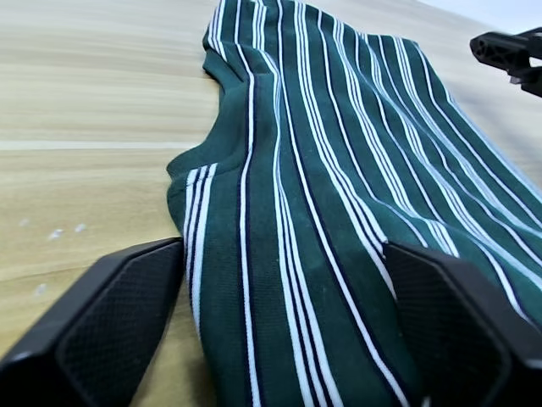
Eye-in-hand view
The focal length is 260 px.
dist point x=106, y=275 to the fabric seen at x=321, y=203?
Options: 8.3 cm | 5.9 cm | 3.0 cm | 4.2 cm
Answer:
8.3 cm
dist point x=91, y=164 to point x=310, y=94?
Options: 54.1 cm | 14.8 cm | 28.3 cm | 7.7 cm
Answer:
14.8 cm
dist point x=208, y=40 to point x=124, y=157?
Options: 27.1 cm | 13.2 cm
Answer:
13.2 cm
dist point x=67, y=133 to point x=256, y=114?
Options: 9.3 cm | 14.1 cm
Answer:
9.3 cm
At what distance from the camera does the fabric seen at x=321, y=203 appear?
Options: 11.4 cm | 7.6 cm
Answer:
11.4 cm
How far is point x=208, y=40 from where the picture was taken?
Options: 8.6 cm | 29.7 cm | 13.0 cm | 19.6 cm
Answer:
19.6 cm
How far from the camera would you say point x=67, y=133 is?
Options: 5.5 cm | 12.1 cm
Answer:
12.1 cm
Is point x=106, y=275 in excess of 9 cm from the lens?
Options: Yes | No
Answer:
No
